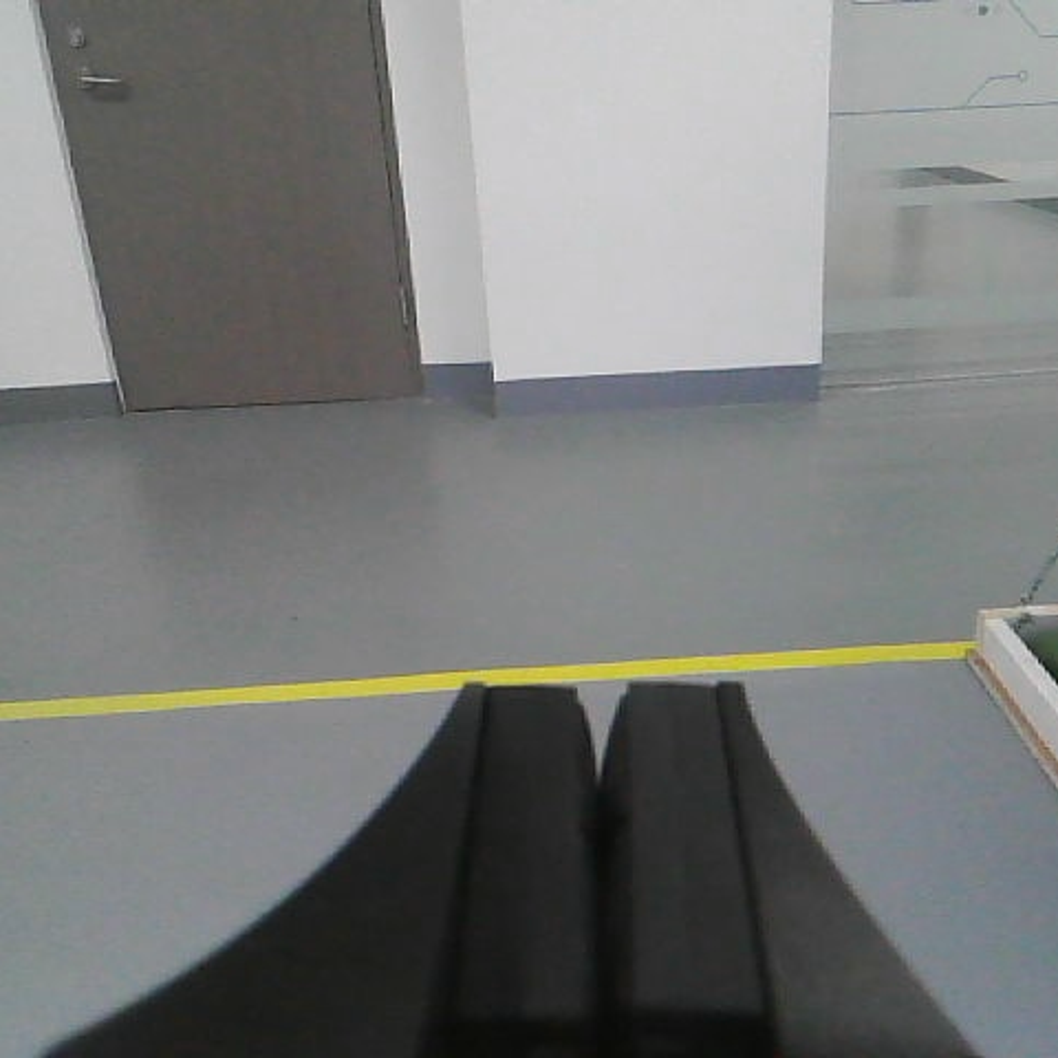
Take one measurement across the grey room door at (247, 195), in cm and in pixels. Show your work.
Physical size ≈ 92.1 cm
Edge pixels: (82, 215), (399, 178)
Apparent size = √((399 − 82)² + (215 − 178)²) = 319 px
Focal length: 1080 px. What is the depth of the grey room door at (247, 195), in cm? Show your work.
Distance = focal length × physical size / apparent size = 1080 × 92.1 / 319 = 311.8 cm
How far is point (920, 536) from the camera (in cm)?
227.8
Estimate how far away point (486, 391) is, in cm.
336.5
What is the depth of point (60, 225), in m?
3.162
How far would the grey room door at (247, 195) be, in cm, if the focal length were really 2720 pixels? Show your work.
Distance = focal length × physical size / apparent size = 2720 × 92.1 / 319 = 785.3 cm
